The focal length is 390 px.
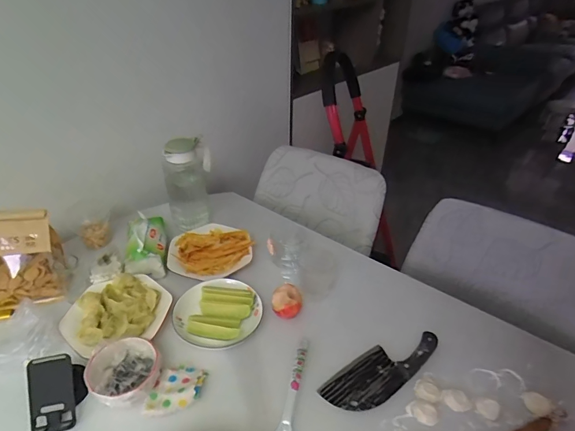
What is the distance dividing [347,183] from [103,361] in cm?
74.9

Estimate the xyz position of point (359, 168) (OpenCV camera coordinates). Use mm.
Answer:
(199, -131, 1089)

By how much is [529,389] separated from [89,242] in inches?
40.16

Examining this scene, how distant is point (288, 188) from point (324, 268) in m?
0.403

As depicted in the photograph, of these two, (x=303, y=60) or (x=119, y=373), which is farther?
(x=303, y=60)

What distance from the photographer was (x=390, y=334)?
2.748 feet

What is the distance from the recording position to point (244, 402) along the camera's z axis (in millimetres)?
676

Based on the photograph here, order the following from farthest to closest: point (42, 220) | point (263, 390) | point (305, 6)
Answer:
point (305, 6) → point (42, 220) → point (263, 390)

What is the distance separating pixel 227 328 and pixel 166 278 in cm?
23.9

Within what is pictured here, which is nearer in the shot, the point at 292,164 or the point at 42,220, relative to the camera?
the point at 42,220

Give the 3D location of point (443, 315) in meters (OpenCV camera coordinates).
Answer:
(0.336, 0.216, 0.847)

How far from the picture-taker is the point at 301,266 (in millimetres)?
825

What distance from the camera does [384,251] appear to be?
1.982m

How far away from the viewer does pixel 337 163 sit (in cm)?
112.3

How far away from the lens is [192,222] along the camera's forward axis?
42.69 inches

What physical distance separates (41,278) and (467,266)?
3.201 feet

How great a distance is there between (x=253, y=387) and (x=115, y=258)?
42.3 centimetres

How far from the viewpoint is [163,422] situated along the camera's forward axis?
0.625m

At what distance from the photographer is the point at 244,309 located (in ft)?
2.596

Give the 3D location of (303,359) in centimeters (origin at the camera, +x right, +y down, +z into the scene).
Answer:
(2.9, 26.5, 71.3)

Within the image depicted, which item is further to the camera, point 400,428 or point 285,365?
point 285,365

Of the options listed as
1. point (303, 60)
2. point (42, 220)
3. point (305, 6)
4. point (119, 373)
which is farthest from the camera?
point (303, 60)

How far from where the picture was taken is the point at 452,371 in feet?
2.365
